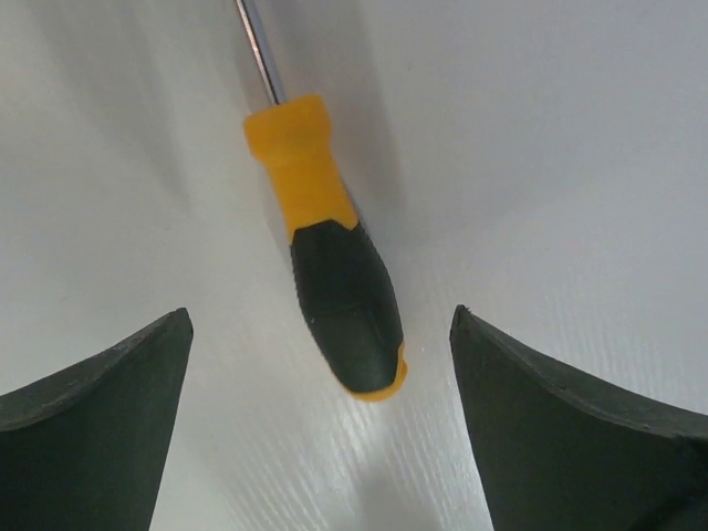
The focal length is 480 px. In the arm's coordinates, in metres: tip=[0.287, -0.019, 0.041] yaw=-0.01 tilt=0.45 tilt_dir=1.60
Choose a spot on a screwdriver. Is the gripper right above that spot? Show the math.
Screwdriver: at (340, 271)
Where the gripper would land: (321, 316)
Offset right in the picture ≈ 0.006 m
Offset up in the picture ≈ 0.015 m
Picture right, in the arm's axes = (cos(yaw), sin(yaw)) = (cos(-0.01), sin(-0.01)) = (1.000, -0.010)
Picture up, in the arm's axes = (-sin(yaw), cos(yaw)) = (0.010, 1.000)
Move = offset right × picture right + offset up × picture up = 0.006 × (1.000, -0.010) + 0.015 × (0.010, 1.000) = (0.006, 0.015) m
Target = tip + move = (0.287, -0.019) + (0.006, 0.015) = (0.293, -0.004) m
Length of the move = √(0.006² + 0.015²) = 0.016 m
Lined up (within 0.02 m)? 0.016 < 0.02, so yes
